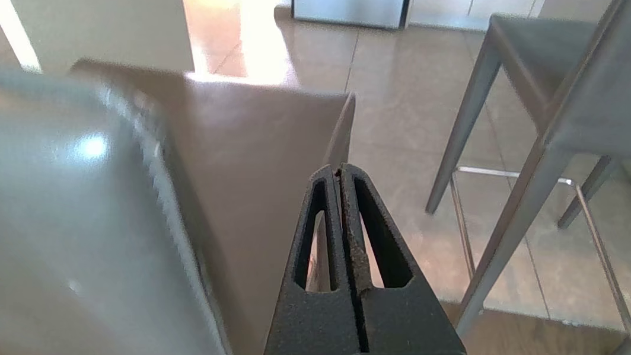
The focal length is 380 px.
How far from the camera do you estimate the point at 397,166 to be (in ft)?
4.366

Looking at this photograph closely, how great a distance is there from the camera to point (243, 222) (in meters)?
0.328

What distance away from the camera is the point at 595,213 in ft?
3.944

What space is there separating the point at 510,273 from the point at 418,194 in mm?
351

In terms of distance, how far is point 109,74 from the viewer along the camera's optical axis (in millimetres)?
517

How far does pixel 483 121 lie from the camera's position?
5.182ft

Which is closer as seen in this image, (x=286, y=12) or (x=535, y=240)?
(x=535, y=240)

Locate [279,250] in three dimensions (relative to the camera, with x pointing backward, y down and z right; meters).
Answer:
(-0.312, 0.060, -0.029)

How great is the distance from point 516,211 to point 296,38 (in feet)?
5.753

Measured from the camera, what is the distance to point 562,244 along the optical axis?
110.0cm

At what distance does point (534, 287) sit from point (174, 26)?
1241 millimetres

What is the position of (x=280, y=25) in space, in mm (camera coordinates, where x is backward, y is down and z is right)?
(-2233, -879, -205)

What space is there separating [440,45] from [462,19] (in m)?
0.307

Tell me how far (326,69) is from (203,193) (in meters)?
1.601

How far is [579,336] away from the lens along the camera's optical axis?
886 mm

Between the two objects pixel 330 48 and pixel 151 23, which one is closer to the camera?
pixel 151 23

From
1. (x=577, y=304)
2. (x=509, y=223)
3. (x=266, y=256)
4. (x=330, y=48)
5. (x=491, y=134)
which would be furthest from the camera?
(x=330, y=48)

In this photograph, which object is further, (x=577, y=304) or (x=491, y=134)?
(x=491, y=134)

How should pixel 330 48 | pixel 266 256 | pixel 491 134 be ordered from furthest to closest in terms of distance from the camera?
pixel 330 48 > pixel 491 134 > pixel 266 256

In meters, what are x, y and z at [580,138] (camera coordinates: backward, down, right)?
(-0.504, -0.050, 0.349)

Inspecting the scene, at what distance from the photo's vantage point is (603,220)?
118.0 centimetres

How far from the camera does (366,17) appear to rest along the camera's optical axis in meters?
2.234

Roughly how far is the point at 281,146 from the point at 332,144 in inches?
2.18
